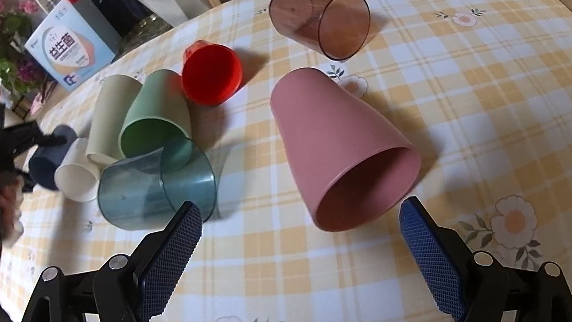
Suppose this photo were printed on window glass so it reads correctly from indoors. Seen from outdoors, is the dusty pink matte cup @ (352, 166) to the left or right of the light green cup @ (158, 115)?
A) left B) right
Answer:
A) left
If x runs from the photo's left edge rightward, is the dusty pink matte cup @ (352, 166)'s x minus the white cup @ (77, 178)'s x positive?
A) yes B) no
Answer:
A) yes
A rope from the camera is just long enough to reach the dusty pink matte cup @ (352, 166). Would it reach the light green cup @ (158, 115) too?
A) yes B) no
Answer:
B) no
